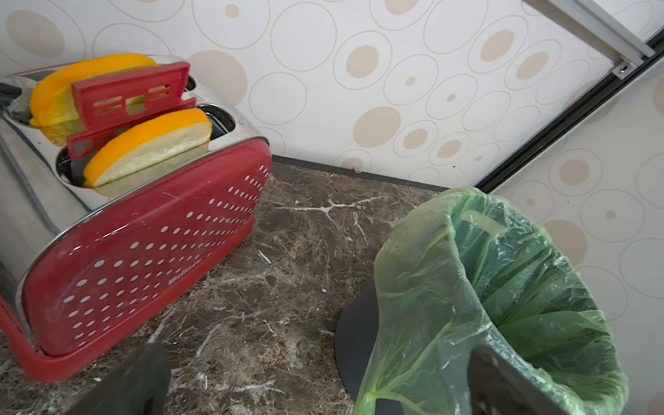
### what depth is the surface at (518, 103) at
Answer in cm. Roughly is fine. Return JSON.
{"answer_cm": 69}

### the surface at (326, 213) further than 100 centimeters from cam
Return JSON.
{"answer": false}

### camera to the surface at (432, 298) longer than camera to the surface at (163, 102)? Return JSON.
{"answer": true}

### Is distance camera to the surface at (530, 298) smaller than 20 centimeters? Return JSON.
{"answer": false}

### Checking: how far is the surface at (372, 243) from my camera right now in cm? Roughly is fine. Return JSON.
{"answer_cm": 59}

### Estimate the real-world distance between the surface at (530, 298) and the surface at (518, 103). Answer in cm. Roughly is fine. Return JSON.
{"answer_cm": 48}

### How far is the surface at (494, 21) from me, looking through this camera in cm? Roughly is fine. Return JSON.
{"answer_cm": 52}

